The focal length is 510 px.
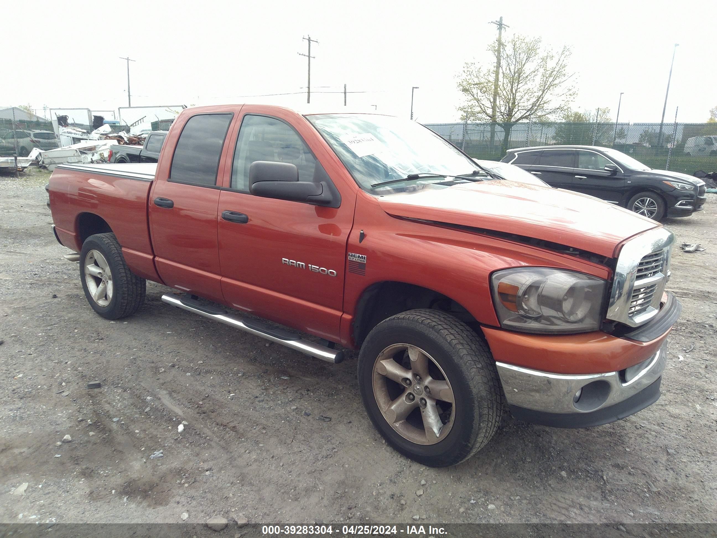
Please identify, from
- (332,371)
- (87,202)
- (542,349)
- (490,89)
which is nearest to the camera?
(542,349)

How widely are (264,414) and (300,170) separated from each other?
1.59 meters

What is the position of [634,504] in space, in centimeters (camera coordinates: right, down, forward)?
(137, 117, 252)

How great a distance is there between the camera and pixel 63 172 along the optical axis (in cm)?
504

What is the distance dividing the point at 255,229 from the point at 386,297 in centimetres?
99

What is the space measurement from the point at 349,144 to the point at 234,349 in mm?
2055

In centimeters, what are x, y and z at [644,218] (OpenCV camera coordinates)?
(159, -28, 283)

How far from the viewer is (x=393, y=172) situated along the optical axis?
3166mm

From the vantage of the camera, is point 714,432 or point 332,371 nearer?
point 714,432

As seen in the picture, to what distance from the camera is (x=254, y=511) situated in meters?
2.45

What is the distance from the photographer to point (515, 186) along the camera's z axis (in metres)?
3.34

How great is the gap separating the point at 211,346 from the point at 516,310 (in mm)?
2842

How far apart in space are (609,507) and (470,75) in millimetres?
31980

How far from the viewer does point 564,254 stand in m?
2.29

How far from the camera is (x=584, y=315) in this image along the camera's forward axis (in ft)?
7.41

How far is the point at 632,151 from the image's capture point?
2002 centimetres

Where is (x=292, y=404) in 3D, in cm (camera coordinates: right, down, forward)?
(-44, 91, 339)

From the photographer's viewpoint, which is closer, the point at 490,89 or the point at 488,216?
the point at 488,216

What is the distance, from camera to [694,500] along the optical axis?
2549 millimetres

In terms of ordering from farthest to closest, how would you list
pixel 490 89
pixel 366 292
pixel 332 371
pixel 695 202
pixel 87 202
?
pixel 490 89 → pixel 695 202 → pixel 87 202 → pixel 332 371 → pixel 366 292

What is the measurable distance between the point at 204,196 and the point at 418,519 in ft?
8.35

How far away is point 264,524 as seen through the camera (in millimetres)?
2375

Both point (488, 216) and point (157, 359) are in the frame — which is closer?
point (488, 216)
